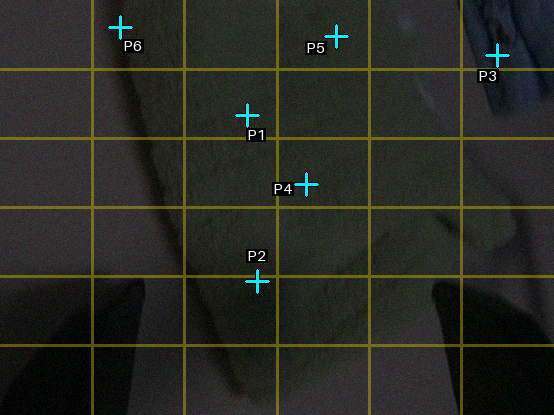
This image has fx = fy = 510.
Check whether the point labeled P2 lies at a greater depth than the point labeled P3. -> No.
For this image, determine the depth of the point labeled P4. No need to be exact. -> 16 cm.
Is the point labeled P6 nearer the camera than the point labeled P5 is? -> Yes.
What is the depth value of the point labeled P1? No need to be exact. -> 15 cm.
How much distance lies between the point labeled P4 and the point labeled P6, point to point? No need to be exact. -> 7 cm.
